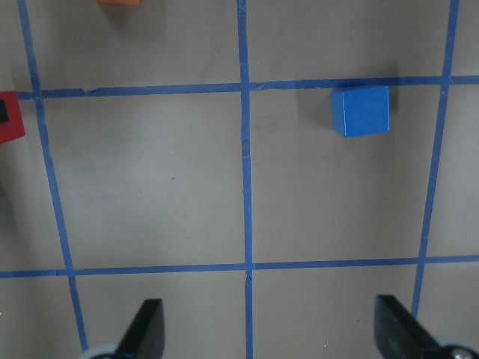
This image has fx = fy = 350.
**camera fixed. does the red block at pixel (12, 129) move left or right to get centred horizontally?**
right

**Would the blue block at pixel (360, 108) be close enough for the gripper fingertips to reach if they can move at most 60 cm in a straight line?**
yep

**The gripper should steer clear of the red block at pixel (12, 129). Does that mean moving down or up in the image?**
down

